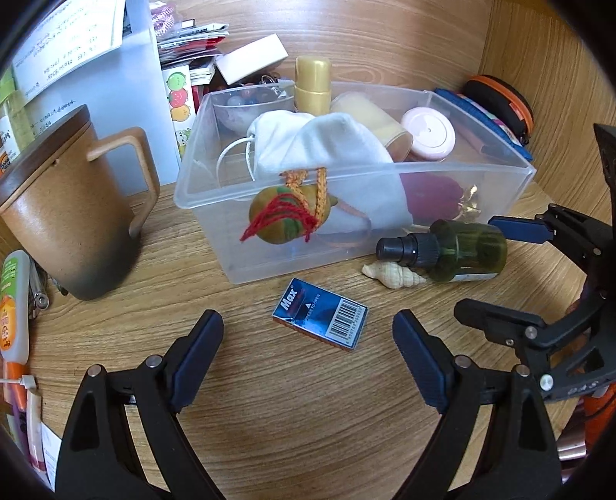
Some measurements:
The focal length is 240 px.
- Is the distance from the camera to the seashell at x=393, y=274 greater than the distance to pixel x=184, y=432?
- yes
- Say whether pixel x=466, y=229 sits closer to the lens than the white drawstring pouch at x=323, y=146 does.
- no
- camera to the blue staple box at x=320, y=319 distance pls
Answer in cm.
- 12.2 centimeters
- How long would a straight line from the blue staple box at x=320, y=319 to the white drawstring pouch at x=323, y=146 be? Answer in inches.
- 3.4 inches
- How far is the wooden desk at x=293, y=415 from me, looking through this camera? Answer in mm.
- 96 millimeters
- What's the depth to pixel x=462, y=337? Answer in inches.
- 4.8 inches
